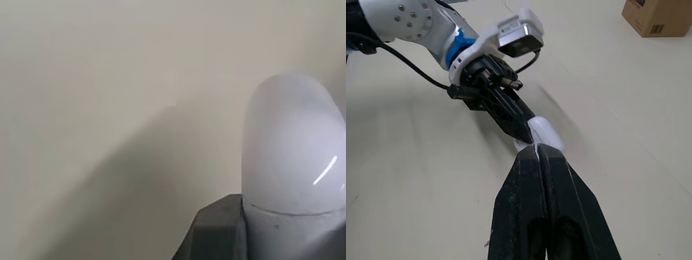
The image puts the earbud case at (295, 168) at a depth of 7.6 centimeters.
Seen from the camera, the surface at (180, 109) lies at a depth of 17.8 centimeters.
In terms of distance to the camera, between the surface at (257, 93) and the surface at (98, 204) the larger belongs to the surface at (98, 204).
